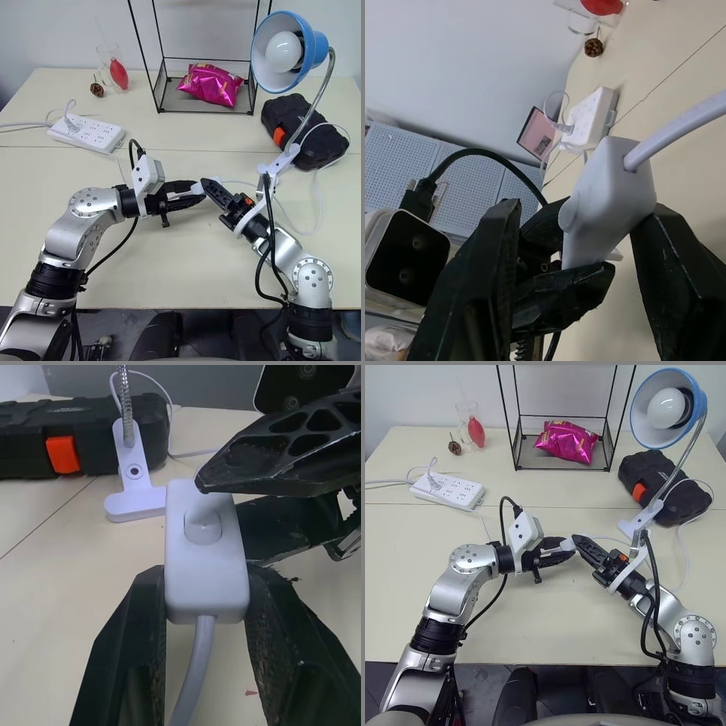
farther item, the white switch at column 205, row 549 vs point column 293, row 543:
Point column 293, row 543
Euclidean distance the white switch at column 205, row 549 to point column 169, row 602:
0.8 in
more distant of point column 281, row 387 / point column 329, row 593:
Point column 329, row 593
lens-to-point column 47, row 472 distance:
13.6 in
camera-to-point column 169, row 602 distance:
3.3 in
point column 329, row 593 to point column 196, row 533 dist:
6.3 in
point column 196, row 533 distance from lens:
3.5 in
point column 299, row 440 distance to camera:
2.9 in
